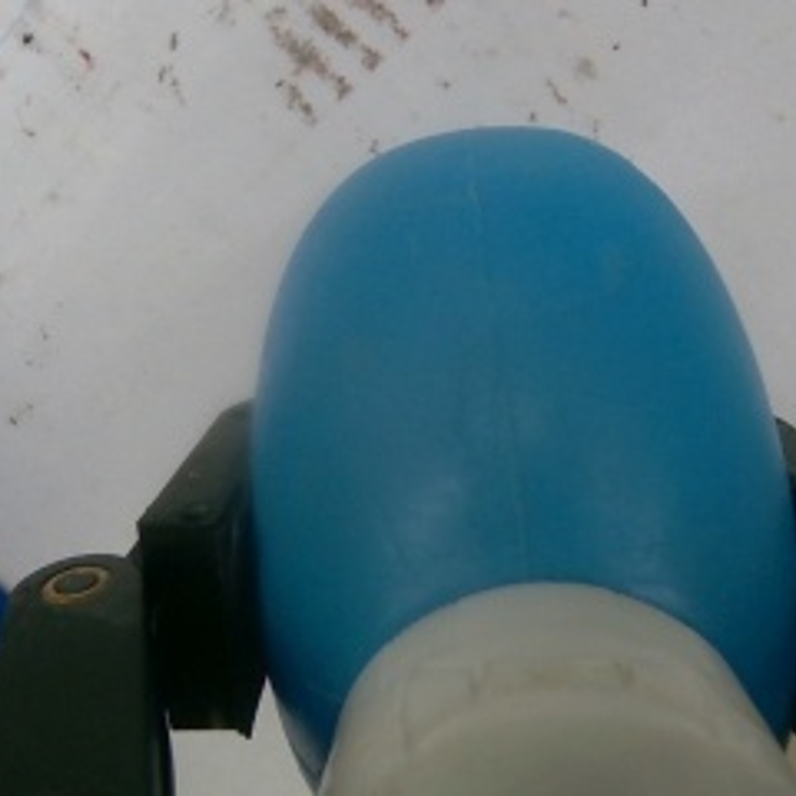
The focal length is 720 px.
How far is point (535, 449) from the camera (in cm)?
7.5
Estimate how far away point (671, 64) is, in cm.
21.2
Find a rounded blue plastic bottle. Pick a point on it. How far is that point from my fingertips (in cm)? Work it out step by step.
Where the fingertips would meet: pixel (482, 447), depth ≈ 11.4 cm
Rounded blue plastic bottle: pixel (515, 436), depth ≈ 7.6 cm
Ahead = object depth - fingertip depth = 7.6 - 11.4 = -3.8 cm
Right of the fingertips ≈ 0.0 cm
Down from the fingertips ≈ -0.4 cm
Straight-line distance = √(ahead² + right² + down²) = √((-3.8)² + 0.0² + (-0.4)²) = 3.8 cm
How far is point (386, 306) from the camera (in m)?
0.085
